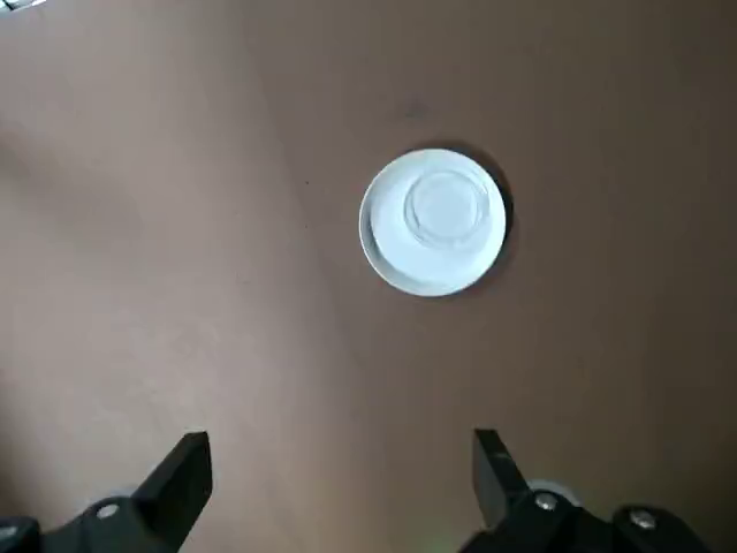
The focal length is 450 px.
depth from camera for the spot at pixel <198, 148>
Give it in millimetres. Approximately 572 millimetres.
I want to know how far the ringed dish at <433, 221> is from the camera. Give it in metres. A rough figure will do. Approximately 0.58 metres.
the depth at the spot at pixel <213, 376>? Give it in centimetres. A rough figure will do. Approximately 64 centimetres.
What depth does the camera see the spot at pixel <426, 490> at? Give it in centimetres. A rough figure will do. Approximately 67 centimetres.
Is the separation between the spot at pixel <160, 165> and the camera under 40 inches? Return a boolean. True
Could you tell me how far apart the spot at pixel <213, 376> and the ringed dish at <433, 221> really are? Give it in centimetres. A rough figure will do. Approximately 38 centimetres.
